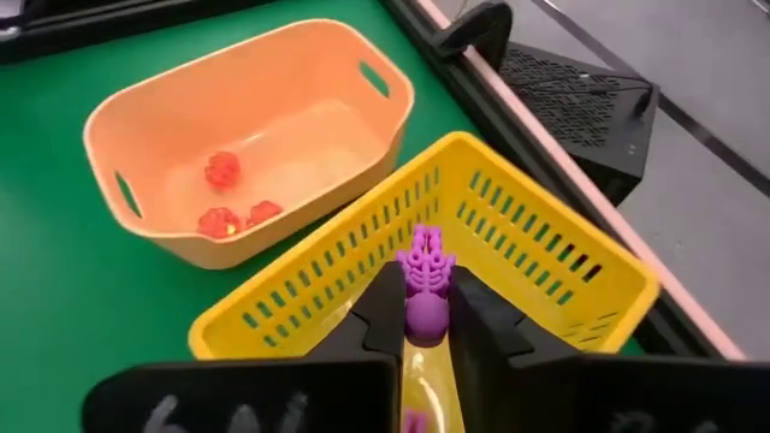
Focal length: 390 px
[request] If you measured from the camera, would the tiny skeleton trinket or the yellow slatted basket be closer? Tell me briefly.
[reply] That would be the tiny skeleton trinket.
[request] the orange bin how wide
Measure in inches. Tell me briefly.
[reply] I'd say 6.1 in.
